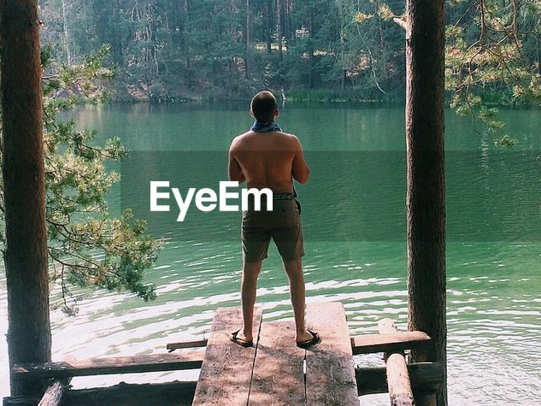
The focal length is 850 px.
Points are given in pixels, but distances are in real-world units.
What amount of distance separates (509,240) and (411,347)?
1214 centimetres

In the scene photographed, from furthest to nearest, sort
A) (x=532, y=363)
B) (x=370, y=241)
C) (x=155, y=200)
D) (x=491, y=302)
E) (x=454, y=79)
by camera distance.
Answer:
1. (x=155, y=200)
2. (x=370, y=241)
3. (x=491, y=302)
4. (x=532, y=363)
5. (x=454, y=79)

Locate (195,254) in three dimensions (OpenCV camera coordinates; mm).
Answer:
(-1503, 1025, 16975)

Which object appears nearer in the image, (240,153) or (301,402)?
(301,402)

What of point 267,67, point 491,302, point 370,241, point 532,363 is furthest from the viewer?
point 267,67

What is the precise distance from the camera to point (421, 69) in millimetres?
5773

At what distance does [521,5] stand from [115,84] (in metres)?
48.2

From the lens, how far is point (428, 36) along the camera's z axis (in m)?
5.74

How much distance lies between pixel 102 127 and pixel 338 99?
61.5ft

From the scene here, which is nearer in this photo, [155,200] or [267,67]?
[155,200]

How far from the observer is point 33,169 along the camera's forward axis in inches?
223

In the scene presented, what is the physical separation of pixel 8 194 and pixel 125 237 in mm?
2471

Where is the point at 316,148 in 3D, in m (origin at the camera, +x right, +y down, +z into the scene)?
(1.72, -2.04, 31.41)

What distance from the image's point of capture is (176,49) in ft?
198

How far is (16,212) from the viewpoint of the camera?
18.5 feet

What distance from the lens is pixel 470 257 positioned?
1601cm

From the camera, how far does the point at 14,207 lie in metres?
5.64

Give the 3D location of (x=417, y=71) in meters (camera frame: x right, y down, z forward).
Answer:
(1.01, -0.90, 5.79)

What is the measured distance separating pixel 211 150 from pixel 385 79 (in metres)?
24.5

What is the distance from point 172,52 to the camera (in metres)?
60.0

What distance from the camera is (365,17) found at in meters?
7.97

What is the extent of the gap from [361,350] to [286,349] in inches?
22.1
